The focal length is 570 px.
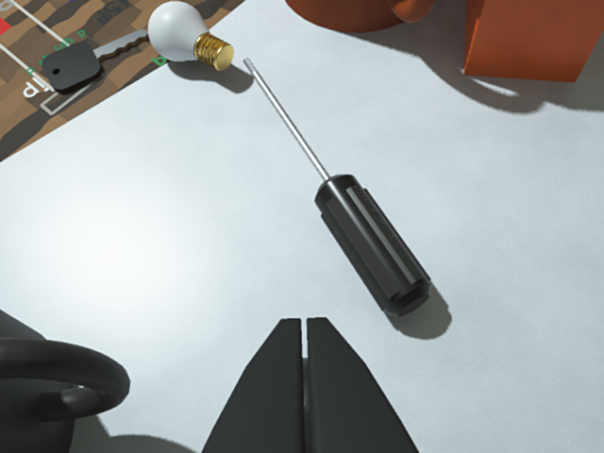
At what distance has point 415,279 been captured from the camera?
0.689 feet

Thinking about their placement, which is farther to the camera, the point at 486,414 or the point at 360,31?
the point at 360,31

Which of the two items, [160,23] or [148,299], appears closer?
[148,299]

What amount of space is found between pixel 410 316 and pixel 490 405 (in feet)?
0.141

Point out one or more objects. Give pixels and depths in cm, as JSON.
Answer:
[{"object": "bulb", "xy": [187, 36], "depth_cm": 27.1}, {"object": "screwdriver", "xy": [362, 230], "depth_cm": 22.1}, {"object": "key", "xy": [83, 61], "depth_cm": 29.3}]

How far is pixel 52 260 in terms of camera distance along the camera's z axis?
24.7cm

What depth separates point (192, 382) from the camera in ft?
0.721

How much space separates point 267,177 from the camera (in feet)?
0.850

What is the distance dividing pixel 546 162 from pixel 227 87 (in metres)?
0.154

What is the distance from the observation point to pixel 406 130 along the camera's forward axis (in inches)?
10.48

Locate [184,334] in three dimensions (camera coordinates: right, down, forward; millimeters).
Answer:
(-47, 43, 228)

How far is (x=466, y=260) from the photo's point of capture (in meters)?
0.235

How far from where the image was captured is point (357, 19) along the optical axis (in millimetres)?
287

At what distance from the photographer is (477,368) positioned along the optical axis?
216 millimetres

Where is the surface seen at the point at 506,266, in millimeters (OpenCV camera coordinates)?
(83, 16, 233)

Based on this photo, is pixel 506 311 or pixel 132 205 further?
pixel 132 205

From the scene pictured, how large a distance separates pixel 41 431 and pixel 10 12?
0.238 m

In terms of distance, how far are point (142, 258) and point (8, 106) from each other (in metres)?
0.116
